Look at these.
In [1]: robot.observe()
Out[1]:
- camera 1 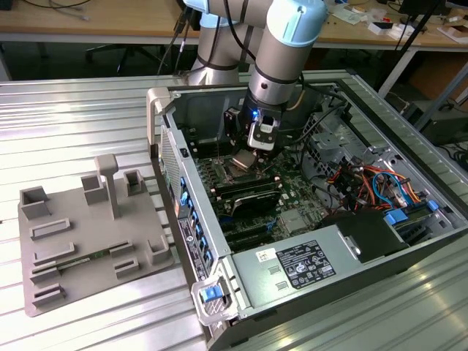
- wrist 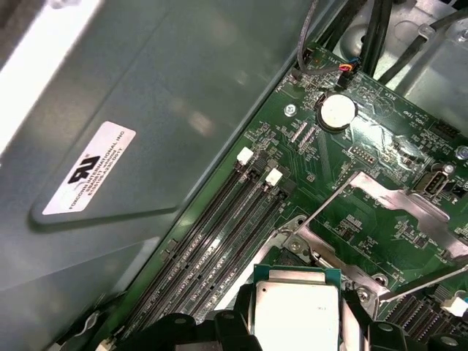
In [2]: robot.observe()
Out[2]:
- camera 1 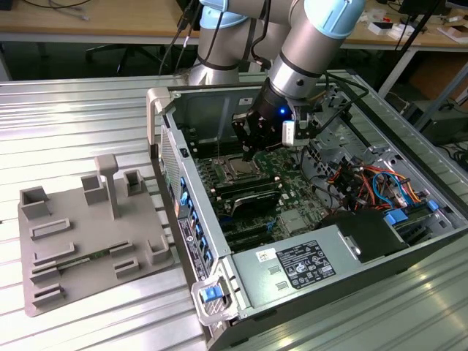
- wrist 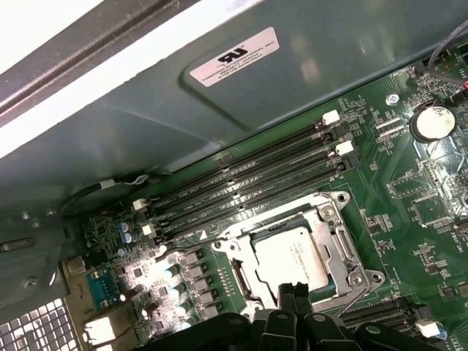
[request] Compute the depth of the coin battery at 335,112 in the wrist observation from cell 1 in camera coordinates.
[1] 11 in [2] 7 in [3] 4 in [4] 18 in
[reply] 2
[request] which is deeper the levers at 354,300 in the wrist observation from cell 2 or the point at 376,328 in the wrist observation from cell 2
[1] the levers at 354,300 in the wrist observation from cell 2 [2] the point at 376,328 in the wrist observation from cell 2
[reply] 1
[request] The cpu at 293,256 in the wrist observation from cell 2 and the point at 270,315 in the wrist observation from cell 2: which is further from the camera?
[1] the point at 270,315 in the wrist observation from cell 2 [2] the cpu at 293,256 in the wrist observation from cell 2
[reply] 2
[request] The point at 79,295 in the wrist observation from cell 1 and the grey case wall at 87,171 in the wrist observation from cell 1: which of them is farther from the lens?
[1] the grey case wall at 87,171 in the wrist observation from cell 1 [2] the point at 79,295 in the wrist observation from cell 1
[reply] 2
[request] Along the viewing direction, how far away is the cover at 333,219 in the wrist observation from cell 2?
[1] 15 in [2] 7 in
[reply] 2
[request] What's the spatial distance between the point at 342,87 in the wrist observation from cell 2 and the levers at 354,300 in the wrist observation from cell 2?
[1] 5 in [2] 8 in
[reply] 1
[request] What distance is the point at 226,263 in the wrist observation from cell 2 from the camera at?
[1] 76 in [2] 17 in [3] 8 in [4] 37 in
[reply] 3
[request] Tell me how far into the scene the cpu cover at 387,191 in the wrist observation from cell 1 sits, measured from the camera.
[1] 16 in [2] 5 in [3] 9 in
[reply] 2
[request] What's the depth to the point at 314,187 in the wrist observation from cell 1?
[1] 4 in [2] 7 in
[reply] 2
